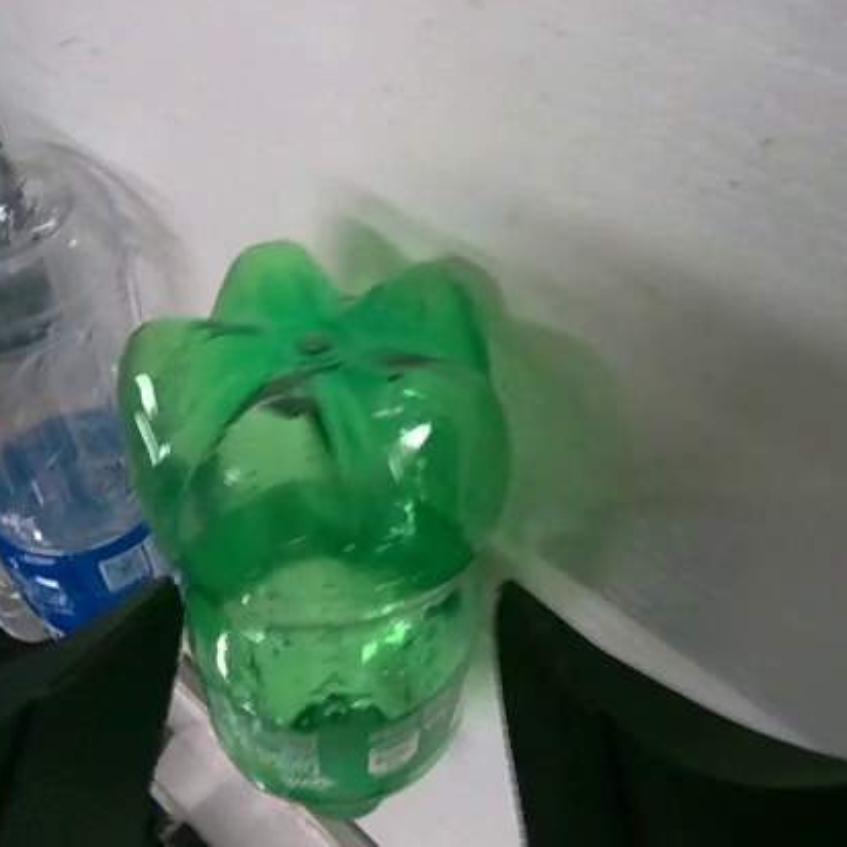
Operator: Looking at this photo, what's the depth of the green plastic bottle at [318, 435]? No need to be exact. Don't use digits.
Robot: One hundred twelve millimetres
Operator: How much is the width of the green plastic bottle at [318, 435]? No need to be exact. Don't use digits.
Robot: Fifty-five millimetres
Operator: how big is the green plastic bottle at [318, 435] lengthwise
No need to be exact. Don't use digits.
Robot: Ninety-eight millimetres
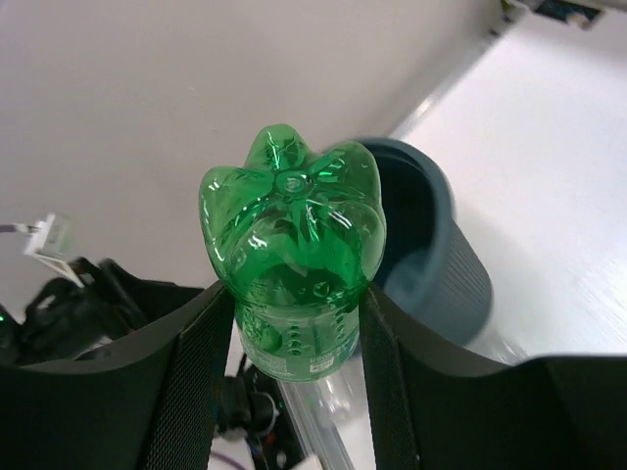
Operator: Looking at this photo, what's the depth of the green plastic bottle at [292, 220]? No need to be exact. Don't use digits.
Robot: One hundred millimetres
